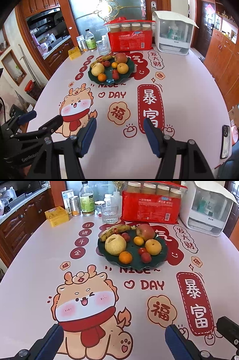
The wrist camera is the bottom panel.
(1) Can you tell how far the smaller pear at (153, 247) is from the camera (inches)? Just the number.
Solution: 15.1
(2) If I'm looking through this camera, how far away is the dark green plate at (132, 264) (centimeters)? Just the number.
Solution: 39.0
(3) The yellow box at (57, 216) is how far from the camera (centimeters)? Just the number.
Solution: 54.6
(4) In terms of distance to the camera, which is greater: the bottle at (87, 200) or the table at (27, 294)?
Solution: bottle
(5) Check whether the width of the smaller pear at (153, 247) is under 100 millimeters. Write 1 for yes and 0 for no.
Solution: 1
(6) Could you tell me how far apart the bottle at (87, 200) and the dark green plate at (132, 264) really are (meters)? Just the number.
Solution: 0.434
